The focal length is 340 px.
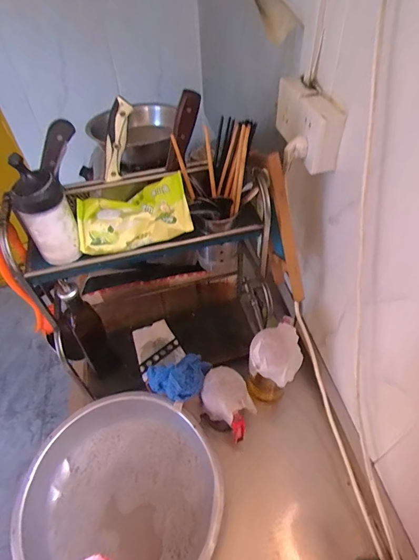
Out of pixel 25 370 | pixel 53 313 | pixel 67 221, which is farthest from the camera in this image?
pixel 25 370

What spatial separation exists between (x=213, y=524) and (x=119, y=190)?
543 mm

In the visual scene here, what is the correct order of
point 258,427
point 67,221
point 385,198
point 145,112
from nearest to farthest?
point 385,198 < point 67,221 < point 258,427 < point 145,112

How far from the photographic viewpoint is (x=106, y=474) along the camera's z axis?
0.628 meters

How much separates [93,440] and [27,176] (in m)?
0.481

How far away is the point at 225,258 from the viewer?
0.640m

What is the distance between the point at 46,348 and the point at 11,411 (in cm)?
31.6

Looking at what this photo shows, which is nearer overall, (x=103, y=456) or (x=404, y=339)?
(x=404, y=339)

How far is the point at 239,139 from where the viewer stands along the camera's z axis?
50.9cm

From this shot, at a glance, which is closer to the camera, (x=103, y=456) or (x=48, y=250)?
(x=48, y=250)

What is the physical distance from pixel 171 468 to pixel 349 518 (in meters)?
0.332

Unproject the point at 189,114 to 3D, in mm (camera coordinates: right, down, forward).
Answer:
(-30, -242, 503)

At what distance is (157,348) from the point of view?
2.655 feet

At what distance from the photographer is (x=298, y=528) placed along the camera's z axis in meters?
0.635

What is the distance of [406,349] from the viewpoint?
18.35 inches

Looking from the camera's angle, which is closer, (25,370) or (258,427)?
(258,427)

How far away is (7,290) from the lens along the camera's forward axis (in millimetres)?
2139

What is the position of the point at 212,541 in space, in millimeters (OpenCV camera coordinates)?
(4, 386, 508)

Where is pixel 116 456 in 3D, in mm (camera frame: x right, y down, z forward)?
(-176, 332, 646)

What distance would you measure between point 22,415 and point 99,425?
1162mm

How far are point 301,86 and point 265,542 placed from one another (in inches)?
31.64

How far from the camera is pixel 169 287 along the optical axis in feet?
2.677

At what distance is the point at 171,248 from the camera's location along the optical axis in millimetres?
572
